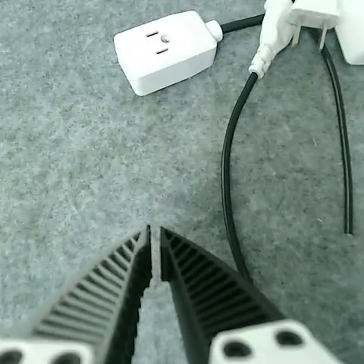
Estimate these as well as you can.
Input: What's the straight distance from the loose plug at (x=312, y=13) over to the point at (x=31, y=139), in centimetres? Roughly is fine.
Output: 17
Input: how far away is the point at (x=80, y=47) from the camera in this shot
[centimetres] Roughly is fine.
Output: 21
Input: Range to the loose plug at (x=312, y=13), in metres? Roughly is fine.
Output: 0.17
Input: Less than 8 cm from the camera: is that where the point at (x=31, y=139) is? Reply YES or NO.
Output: NO
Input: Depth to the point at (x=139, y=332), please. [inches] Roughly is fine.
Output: 6
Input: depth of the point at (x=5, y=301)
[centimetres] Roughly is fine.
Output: 18
